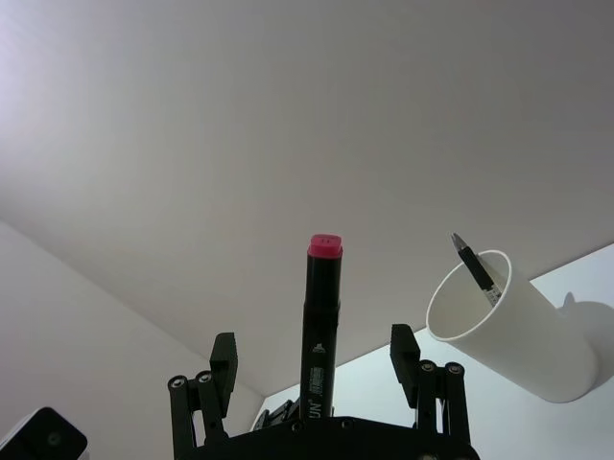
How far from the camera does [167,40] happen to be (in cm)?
40.9

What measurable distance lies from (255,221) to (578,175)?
1.253ft

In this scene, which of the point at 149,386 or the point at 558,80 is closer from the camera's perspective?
the point at 558,80

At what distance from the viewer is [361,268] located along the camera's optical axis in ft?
1.725

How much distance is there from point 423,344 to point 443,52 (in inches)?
14.67

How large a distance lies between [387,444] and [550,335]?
0.762 feet

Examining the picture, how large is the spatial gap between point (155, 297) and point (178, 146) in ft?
1.514

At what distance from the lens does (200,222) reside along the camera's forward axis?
0.595 meters

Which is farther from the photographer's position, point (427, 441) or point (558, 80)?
point (558, 80)

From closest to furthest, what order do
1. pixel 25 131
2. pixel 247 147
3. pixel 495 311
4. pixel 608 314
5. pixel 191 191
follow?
pixel 495 311, pixel 608 314, pixel 247 147, pixel 191 191, pixel 25 131

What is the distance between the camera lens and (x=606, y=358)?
0.297m

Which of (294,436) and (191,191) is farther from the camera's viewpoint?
(191,191)

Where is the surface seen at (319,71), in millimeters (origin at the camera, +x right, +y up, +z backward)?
(15, 155, -367)

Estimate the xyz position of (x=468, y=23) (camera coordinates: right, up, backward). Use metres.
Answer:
(0.129, 0.163, -0.295)

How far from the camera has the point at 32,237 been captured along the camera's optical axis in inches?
35.21

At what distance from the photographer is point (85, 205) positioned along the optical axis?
698 mm

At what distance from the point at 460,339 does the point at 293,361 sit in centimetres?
56.2

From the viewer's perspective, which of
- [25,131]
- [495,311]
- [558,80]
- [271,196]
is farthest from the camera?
[25,131]

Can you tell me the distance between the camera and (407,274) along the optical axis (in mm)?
498

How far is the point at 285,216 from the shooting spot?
516 mm

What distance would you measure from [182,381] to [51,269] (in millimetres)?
816

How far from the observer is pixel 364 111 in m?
0.376

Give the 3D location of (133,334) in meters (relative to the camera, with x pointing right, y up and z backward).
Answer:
(-0.373, -0.229, -0.821)
